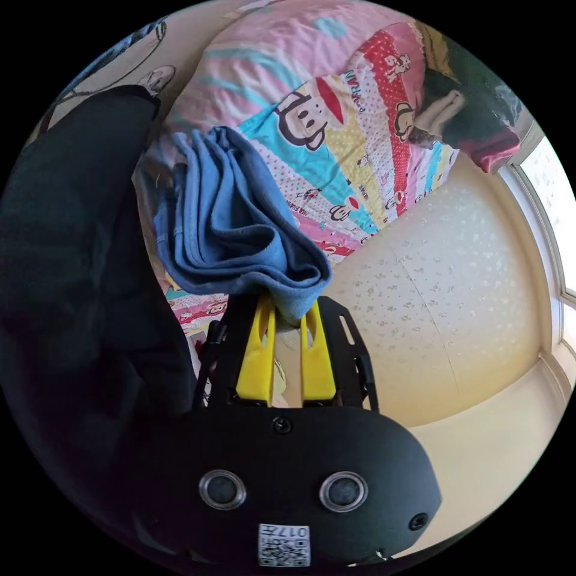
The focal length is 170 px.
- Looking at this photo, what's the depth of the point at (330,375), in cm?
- Measured from the camera, the point at (330,375) is 6.8 centimetres away.
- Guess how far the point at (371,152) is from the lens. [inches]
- The point at (371,152) appears at a camera distance of 14.9 inches.
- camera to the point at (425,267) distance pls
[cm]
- Measured from the camera, the point at (425,267) is 115.9 centimetres away.
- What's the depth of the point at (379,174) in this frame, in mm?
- In this image, the depth of the point at (379,174) is roughly 513 millimetres.
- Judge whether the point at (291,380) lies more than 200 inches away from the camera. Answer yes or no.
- no
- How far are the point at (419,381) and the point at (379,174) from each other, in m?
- The direct distance between the point at (419,381) and the point at (379,174) works out to 1.822 metres.
